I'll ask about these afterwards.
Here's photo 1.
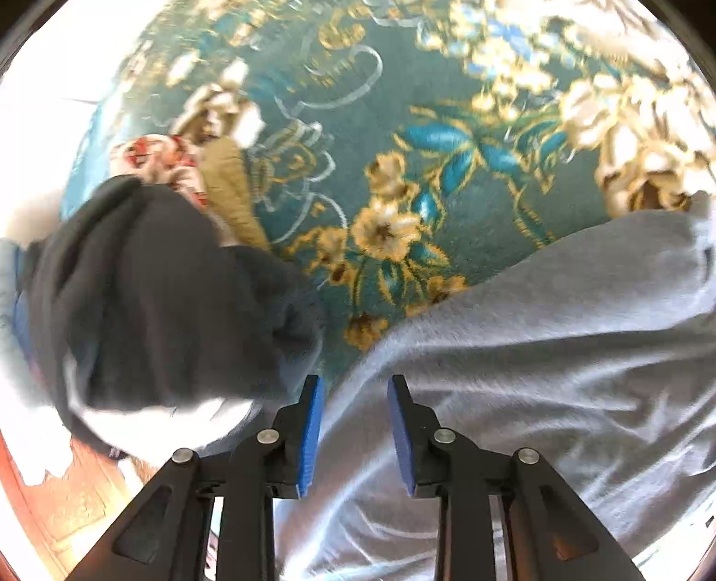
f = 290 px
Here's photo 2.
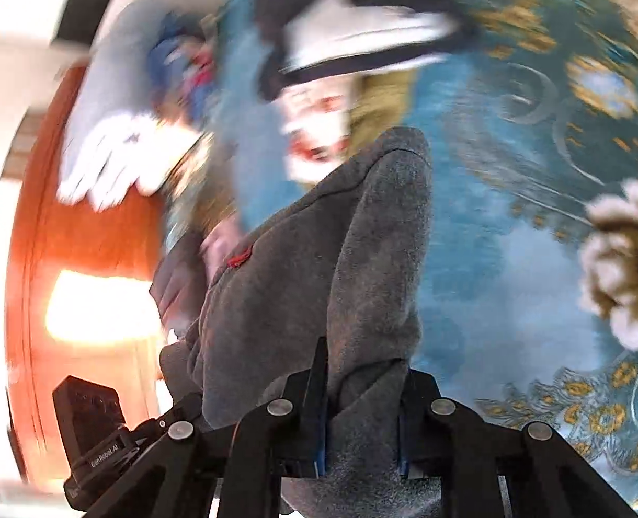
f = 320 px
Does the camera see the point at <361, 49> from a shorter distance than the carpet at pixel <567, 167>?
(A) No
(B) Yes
A
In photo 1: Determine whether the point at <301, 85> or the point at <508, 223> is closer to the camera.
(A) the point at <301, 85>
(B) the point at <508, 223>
B
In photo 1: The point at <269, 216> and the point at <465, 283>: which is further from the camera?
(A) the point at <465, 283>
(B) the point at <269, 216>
B
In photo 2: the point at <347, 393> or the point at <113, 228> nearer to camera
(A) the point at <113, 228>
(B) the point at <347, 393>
B
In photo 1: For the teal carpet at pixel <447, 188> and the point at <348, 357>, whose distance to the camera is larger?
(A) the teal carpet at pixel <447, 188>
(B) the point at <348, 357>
B
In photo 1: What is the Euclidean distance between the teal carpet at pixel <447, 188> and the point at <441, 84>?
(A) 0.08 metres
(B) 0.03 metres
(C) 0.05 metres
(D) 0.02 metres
A
